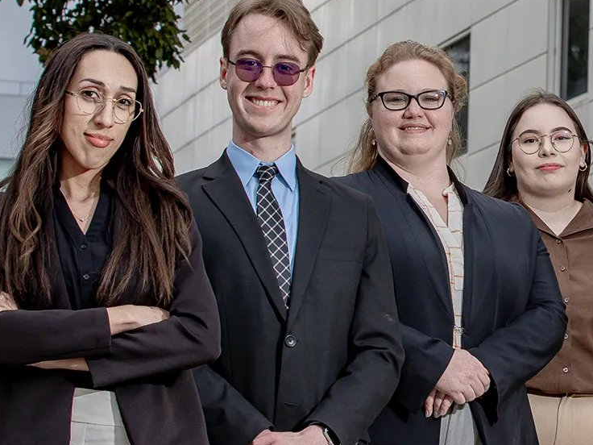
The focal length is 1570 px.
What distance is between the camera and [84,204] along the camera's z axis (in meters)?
4.25

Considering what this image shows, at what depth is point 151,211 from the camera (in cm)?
423

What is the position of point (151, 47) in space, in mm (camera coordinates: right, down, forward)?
(-1050, -1260, 11363)

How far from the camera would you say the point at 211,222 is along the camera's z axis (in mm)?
4564

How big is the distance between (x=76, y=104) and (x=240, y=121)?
2.23 ft

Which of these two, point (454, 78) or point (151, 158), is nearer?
point (151, 158)

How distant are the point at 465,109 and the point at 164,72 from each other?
43.8 feet

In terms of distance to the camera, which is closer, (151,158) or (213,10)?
(151,158)

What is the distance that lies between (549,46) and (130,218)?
51.1ft

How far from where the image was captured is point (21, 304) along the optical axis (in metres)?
4.04

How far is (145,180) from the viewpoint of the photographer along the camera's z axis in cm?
428

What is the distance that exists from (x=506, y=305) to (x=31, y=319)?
1842 millimetres

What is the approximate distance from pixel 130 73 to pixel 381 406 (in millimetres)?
1164

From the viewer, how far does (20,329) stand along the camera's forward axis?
3.86 m

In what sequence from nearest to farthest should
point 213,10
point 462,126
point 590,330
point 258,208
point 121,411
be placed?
point 121,411
point 258,208
point 590,330
point 462,126
point 213,10

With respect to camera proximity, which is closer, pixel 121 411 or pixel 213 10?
pixel 121 411

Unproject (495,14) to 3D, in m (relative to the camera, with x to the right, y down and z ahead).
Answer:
(2.63, -2.74, 20.67)

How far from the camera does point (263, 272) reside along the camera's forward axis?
4.45 metres

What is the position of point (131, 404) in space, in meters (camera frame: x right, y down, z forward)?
(-0.41, 0.45, 3.92)

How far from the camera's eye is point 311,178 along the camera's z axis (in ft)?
15.6

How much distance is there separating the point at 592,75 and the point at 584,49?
50 cm

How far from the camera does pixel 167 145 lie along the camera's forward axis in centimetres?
440

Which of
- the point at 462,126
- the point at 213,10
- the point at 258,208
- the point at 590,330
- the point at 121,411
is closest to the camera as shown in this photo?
the point at 121,411
